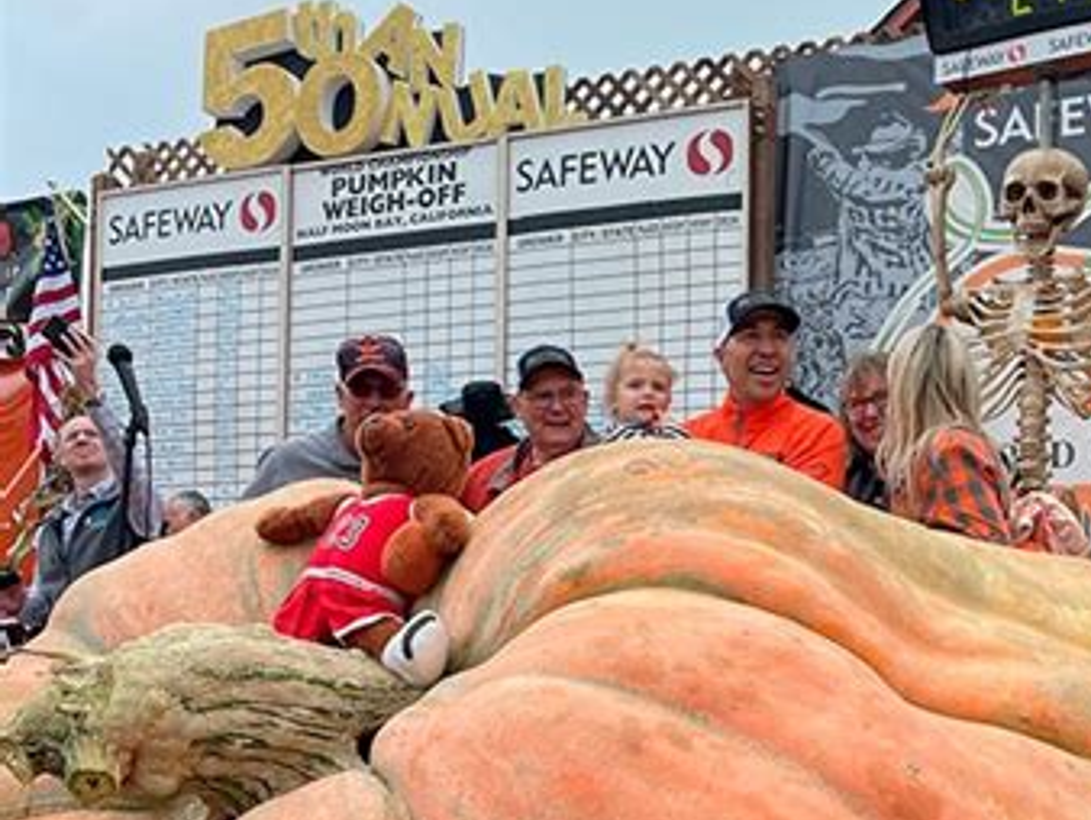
### Checking: how far is the spot at pixel (543, 721) from my camera right now (meters)?
3.16 m

### What's the depth of the brown teddy bear at (382, 543) in this frame (meters)?
3.60 m

### Quick one: the spot at pixel (282, 553) or the spot at pixel (892, 753), which is farther out from the camera?
the spot at pixel (282, 553)

### How far away from the viewer does the spot at pixel (363, 585) sit (meters)?
3.57 m

